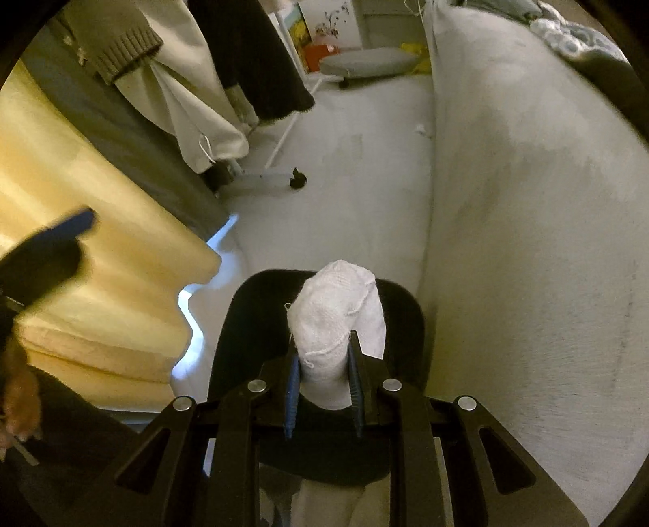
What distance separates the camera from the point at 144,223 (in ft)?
1.353

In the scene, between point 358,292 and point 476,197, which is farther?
point 476,197

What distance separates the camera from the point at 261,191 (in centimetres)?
73.9

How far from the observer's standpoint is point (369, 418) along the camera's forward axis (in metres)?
0.065

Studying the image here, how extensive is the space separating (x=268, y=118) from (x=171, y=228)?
0.324 meters

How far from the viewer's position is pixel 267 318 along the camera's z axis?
0.869 feet

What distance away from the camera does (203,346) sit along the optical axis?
0.597 m

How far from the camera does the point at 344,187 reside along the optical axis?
2.177ft

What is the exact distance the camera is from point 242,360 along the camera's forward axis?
0.844 ft

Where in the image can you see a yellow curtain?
(93, 251)

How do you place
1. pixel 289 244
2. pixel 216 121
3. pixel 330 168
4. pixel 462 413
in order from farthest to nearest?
pixel 330 168
pixel 289 244
pixel 216 121
pixel 462 413

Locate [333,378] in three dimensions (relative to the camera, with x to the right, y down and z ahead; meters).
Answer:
(0.004, 0.047, 0.104)

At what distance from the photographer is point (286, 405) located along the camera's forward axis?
0.234 ft

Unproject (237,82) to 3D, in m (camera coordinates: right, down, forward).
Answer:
(-0.170, -0.373, 0.360)

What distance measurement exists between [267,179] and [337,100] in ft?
1.643

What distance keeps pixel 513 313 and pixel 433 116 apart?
887 mm

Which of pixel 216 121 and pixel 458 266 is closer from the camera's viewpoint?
pixel 458 266

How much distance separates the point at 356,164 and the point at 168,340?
712 mm
